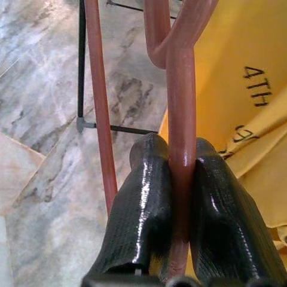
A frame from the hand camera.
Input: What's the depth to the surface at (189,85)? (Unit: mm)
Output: Its depth is about 65 mm.
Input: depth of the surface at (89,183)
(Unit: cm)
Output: That's 76.4 cm.
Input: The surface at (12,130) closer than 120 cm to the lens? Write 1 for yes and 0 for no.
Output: 1
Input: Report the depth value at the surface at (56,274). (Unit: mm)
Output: Around 655 mm.
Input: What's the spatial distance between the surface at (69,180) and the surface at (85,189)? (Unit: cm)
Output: Somewhere around 5.7 cm.
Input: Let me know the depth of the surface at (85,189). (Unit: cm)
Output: I'd say 75.6 cm.
